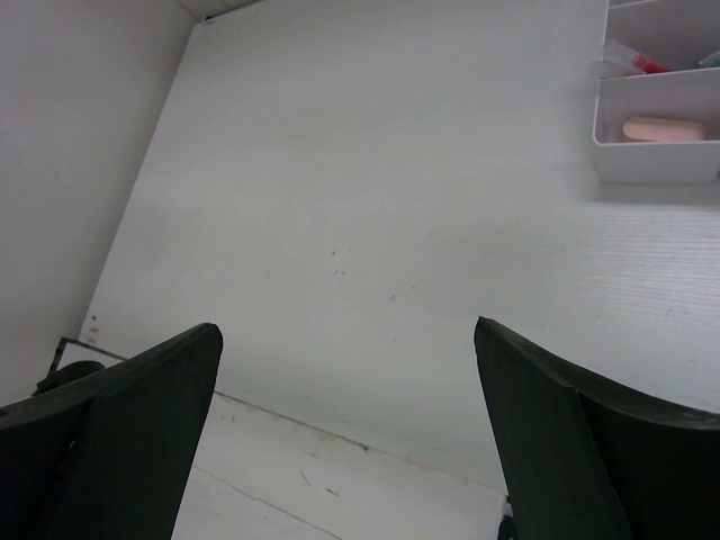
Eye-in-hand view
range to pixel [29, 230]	30.0 in
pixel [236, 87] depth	31.1 in
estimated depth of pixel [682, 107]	14.1 in
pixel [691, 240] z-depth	14.7 in
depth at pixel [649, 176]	15.3 in
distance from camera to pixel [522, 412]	4.1 in
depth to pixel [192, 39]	36.5 in
